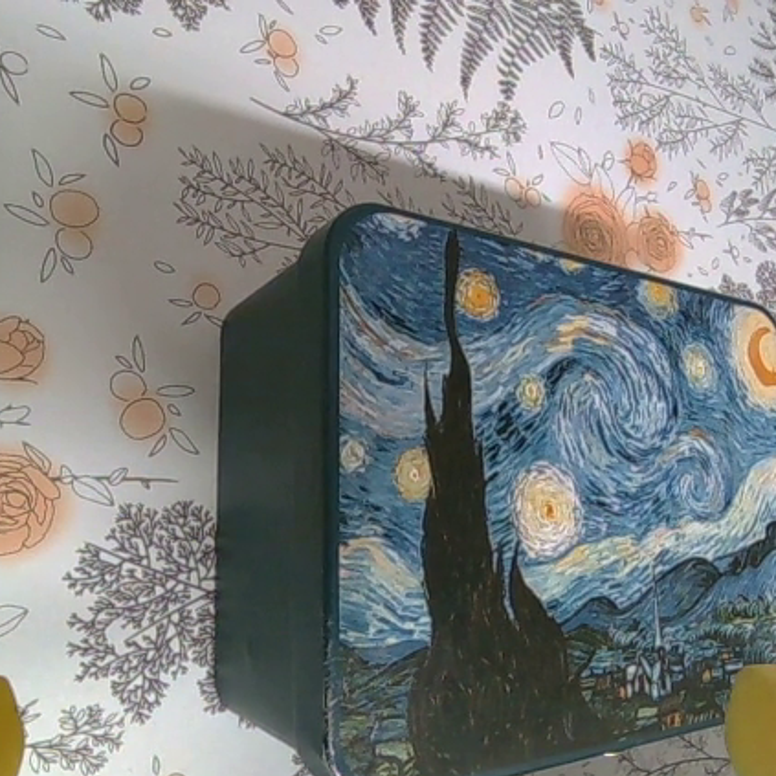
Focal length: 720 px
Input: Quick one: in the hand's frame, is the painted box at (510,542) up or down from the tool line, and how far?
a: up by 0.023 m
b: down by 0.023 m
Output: b
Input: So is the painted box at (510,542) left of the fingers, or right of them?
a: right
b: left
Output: a
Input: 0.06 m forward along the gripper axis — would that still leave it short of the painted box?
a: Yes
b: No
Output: a
